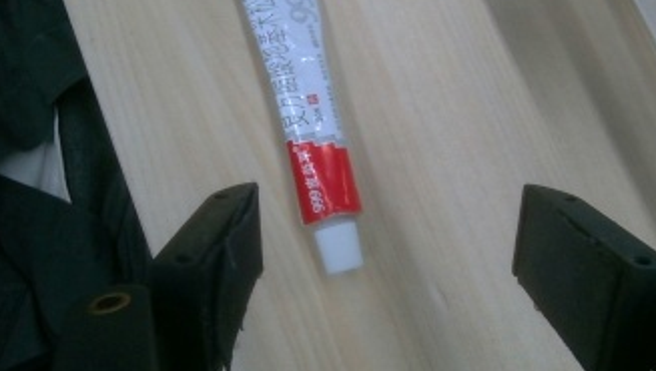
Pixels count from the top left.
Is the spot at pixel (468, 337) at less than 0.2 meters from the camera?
yes
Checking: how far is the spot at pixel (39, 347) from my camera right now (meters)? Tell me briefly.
Its depth is about 0.237 meters.
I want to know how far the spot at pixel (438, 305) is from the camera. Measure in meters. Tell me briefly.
About 0.160 meters.
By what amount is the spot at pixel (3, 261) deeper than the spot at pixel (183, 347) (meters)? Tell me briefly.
The spot at pixel (3, 261) is 0.170 meters farther back.
